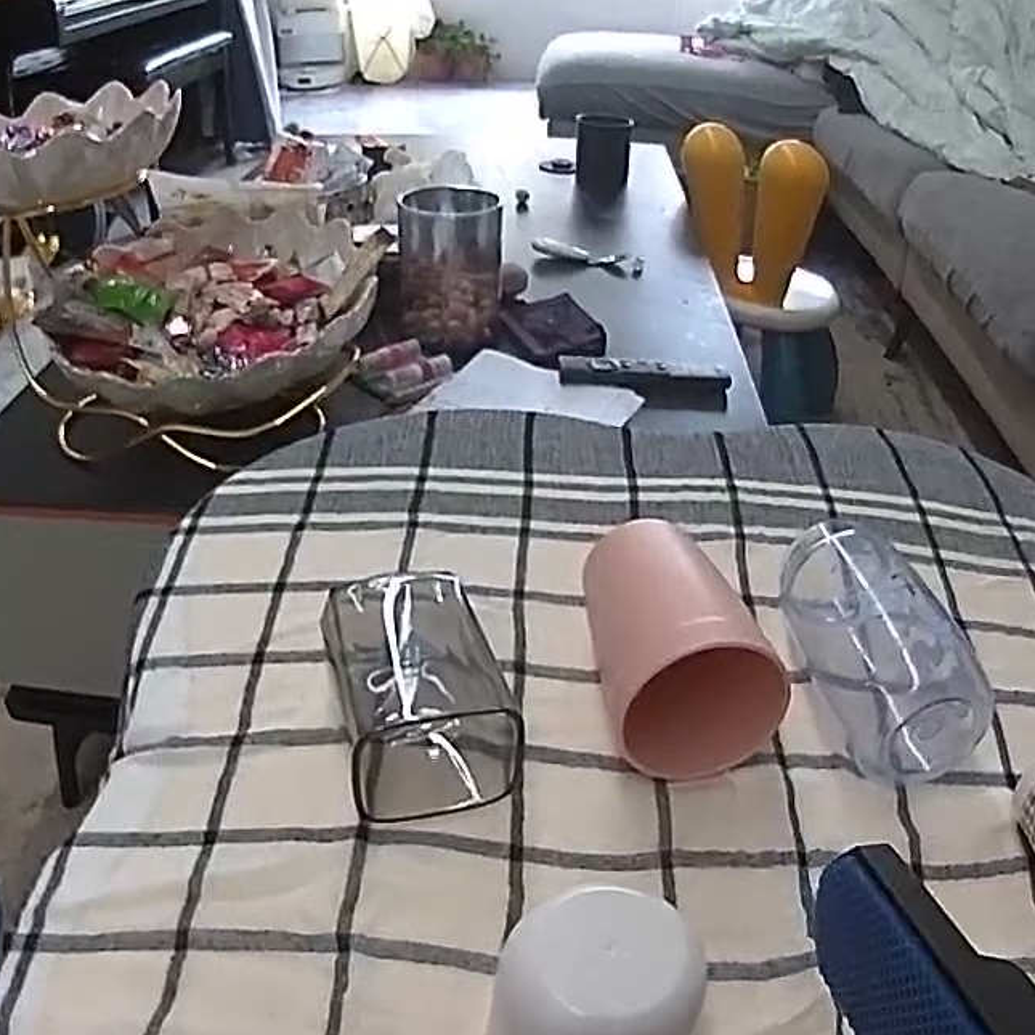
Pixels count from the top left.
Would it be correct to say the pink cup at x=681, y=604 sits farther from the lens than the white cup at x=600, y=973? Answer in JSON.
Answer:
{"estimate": "yes"}
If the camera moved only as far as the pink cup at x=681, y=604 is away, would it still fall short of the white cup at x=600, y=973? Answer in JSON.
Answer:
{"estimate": "no"}
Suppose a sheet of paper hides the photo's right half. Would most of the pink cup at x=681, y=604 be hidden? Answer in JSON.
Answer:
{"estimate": "yes"}
